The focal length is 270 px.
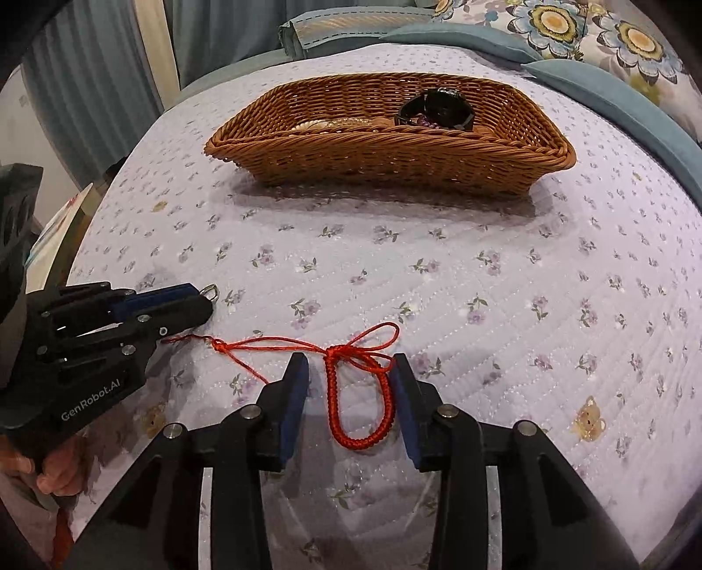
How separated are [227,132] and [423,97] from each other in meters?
0.179

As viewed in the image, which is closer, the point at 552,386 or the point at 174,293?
the point at 552,386

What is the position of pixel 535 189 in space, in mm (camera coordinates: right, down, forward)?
(159, -88, 179)

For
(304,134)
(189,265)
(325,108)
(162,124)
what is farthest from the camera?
(162,124)

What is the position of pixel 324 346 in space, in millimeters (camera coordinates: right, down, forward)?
(-12, 26, 130)

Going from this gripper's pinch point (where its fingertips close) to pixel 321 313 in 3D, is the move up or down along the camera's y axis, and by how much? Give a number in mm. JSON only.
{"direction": "up", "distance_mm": 25}

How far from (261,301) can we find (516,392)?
0.142 metres

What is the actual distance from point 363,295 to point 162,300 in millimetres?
120

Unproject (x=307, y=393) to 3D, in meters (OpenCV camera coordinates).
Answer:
(-0.019, 0.046, 0.115)

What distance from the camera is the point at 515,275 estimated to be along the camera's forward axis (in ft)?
0.447

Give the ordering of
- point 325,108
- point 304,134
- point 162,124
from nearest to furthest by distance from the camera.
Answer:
point 304,134, point 325,108, point 162,124

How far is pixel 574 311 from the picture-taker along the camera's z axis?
11.5 centimetres

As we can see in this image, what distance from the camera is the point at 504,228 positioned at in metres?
0.158

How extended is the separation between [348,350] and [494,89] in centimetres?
30.7

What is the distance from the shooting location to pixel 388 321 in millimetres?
135

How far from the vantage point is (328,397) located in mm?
112

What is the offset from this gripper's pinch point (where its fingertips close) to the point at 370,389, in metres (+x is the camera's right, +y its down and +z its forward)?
(0.008, 0.007, -0.015)

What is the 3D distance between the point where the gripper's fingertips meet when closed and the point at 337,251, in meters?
0.072

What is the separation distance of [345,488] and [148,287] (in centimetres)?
19.1

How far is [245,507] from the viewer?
4.2 centimetres

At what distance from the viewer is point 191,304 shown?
0.134 meters

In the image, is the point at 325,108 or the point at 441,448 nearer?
the point at 441,448

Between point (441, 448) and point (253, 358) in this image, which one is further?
point (253, 358)

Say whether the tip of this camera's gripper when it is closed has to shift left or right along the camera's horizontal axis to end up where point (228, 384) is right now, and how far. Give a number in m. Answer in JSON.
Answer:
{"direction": "left", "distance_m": 0.062}

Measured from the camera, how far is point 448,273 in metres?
0.145

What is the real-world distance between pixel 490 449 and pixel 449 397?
0.044m

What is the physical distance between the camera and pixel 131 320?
102 millimetres
